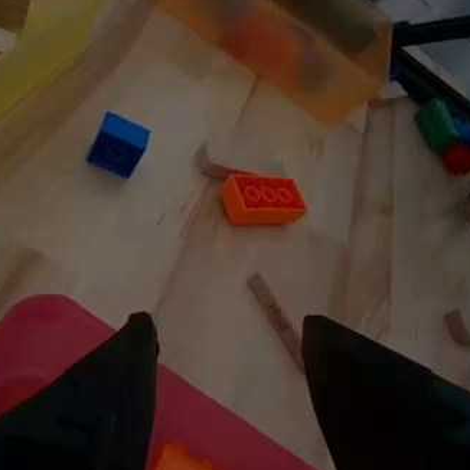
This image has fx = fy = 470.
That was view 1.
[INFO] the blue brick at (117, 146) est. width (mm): 32
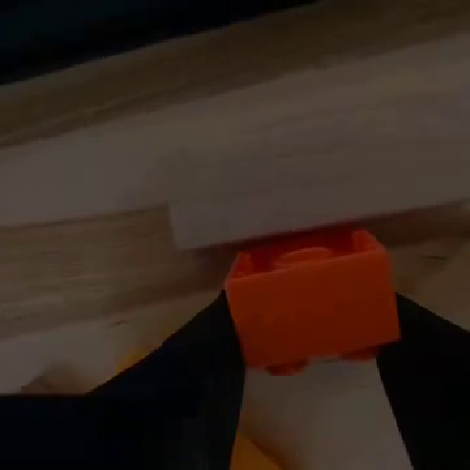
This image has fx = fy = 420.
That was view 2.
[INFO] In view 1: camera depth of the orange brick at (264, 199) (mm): 351
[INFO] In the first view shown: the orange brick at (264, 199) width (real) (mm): 40
